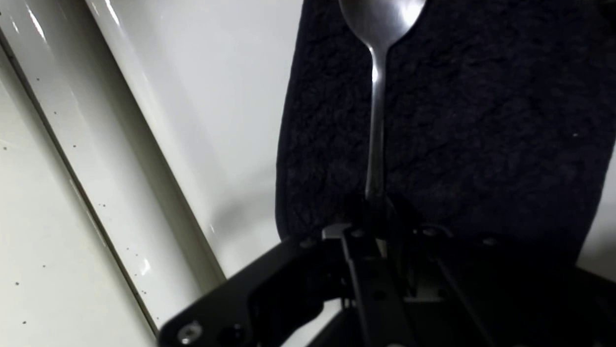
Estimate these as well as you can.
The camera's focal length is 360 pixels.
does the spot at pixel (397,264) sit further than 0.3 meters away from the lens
nope
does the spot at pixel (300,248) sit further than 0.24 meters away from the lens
nope
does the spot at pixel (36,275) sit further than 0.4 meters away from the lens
nope
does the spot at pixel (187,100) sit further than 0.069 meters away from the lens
yep
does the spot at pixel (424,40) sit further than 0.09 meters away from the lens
yep
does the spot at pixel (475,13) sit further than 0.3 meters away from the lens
nope
